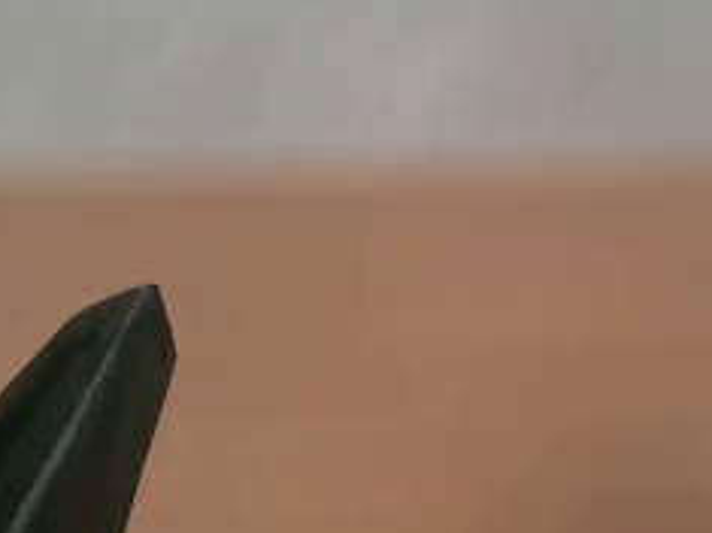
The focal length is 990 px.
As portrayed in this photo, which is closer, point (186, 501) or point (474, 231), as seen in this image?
point (186, 501)

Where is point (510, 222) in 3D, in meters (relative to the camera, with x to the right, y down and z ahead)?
(0.122, -0.034, 0.762)

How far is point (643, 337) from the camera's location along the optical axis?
2.006 ft

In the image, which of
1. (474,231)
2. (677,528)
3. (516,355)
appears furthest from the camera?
(474,231)

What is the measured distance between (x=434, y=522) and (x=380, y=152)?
1.574 feet

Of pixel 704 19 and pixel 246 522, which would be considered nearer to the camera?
pixel 246 522

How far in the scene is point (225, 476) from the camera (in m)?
0.497

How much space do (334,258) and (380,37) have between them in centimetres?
24.0

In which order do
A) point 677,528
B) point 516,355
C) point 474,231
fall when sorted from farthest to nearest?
1. point 474,231
2. point 516,355
3. point 677,528

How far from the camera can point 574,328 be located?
623mm

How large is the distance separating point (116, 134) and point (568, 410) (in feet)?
1.663

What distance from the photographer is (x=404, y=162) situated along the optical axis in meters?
0.875

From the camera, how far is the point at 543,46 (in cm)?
86.6

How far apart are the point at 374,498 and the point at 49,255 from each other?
0.339 metres

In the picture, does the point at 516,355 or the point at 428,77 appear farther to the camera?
the point at 428,77

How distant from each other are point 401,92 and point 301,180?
128 mm

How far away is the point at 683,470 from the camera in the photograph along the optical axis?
0.495 m

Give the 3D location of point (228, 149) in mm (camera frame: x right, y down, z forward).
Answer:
(-107, -101, 890)

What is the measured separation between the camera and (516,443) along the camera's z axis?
0.518m

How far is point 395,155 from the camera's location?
0.882 metres

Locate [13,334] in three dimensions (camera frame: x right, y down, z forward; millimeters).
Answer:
(-204, 42, 616)

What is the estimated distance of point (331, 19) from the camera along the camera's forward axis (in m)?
0.843

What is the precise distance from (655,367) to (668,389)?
23mm
